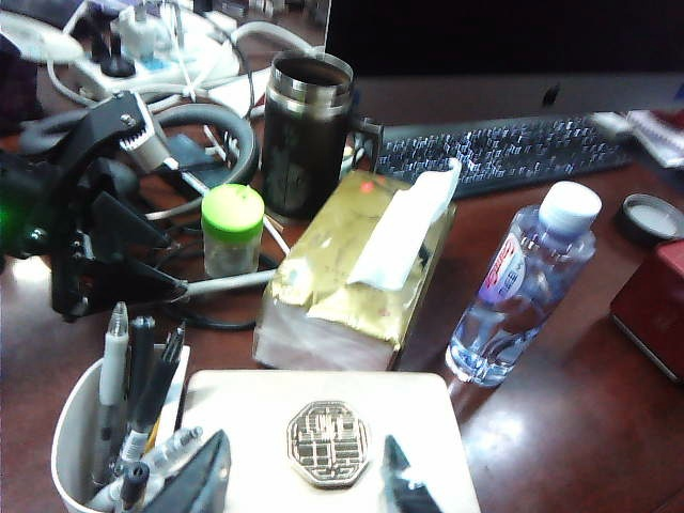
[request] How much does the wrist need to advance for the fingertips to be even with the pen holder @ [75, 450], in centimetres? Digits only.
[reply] 8.9
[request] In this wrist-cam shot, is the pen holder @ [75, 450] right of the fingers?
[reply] no
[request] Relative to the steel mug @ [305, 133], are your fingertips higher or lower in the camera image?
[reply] lower
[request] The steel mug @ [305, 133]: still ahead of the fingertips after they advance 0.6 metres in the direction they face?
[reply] no
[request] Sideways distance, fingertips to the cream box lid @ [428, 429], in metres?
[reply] right: 0.051
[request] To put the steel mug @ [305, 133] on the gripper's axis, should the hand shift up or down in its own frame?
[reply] down
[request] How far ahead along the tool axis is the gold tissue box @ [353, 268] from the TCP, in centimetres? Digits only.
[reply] 23.0
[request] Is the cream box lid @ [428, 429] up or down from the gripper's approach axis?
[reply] down
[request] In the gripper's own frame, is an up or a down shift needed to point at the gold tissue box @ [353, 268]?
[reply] down
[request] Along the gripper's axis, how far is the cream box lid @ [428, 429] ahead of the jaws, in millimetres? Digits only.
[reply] 122
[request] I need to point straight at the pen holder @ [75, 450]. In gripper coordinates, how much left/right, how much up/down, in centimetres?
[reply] left: 12.7 and down: 12.6
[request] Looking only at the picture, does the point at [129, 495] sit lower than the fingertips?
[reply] yes
